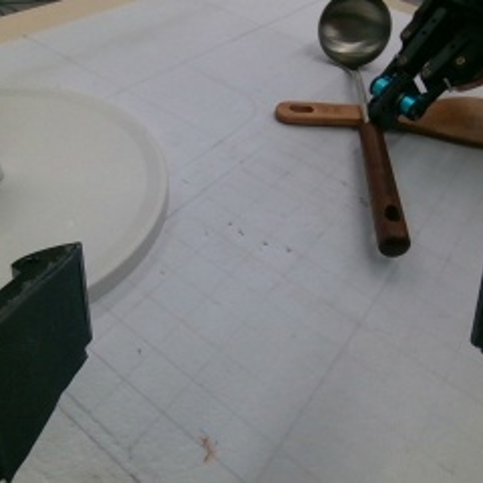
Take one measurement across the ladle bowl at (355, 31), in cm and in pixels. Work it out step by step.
Physical size ≈ 6.9 cm
Edges: (318, 34), (389, 34)
Size in the image = 389 − 318 = 71 px
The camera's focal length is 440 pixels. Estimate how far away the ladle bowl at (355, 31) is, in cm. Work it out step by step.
Depth = focal length × physical size ÷ size in the image = 440 × 6.9 ÷ 71 = 42.8 cm
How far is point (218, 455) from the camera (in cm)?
17.9
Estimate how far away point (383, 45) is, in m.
0.425
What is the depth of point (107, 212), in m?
0.248
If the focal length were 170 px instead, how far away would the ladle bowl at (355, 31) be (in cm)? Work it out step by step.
Depth = focal length × physical size ÷ size in the image = 170 × 6.9 ÷ 71 = 16.5 cm
